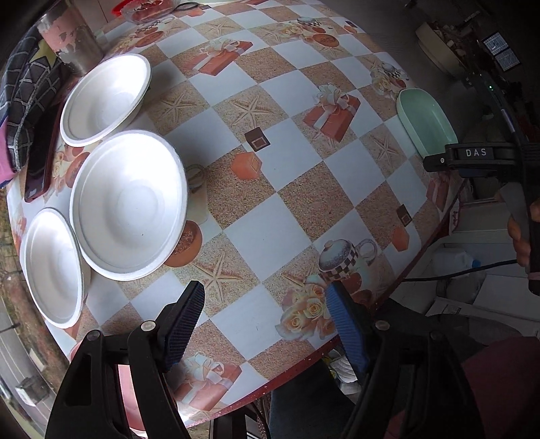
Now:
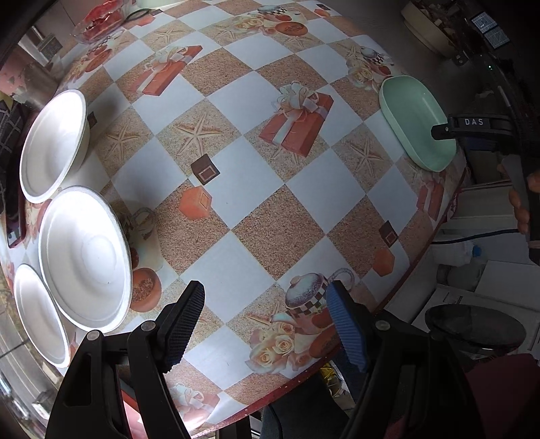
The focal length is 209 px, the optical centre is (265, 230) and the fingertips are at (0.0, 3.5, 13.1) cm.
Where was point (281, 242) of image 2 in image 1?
[318, 208]
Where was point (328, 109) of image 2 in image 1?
[356, 109]
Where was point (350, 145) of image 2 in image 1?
[373, 138]
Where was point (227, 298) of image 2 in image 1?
[267, 255]
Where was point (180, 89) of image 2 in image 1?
[234, 73]
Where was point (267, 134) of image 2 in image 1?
[309, 120]
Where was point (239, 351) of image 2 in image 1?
[271, 313]
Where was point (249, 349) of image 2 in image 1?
[281, 312]
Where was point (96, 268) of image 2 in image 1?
[130, 218]
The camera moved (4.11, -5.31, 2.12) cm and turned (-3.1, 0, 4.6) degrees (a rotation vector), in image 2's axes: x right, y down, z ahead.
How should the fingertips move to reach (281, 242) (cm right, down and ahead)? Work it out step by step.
In image 1: (318, 208)
Lens distortion: small
With the camera's turn undone = (318, 208) rotated by (3.1, 0, -4.6) degrees = (316, 192)
Parallax in y = 192 - 242 = -50 px
Pixels from centre = 192 - 230 = -38 px
Depth = (focal length * move down - pixels from centre * move ahead) / parallax = (209 * (-5.31) - (-38) * 2.12) / (-50) = (-1109.79 - (-80.56)) / (-50) = -1029.23 / (-50) = 20.6 cm
Right of the camera = (x - centre x) * depth / focal length = (281 - 265) * 20.6 / 209 = 1.6 cm
Down from the camera = (y - centre y) * depth / focal length = (242 - 230) * 20.6 / 209 = 1.2 cm
Offset = (right, down, depth) - fingertips = (1.6, 1.2, 20.6) - (0.0, 3.5, 13.1) = (1.6, -2.3, 7.5) cm
Between the fingers? no
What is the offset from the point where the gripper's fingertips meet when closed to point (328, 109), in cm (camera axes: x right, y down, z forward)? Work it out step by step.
In image 1: (356, 109)
Lens distortion: too large to triangulate
Depth by eye ≈ 21.1 cm
Right of the camera ≈ 7.5 cm
Down from the camera ≈ -14.3 cm
Offset = (right, down, depth) - fingertips = (7.5, -14.3, 21.1) - (0.0, 3.5, 13.1) = (7.5, -17.8, 8.0) cm
Between the fingers? no
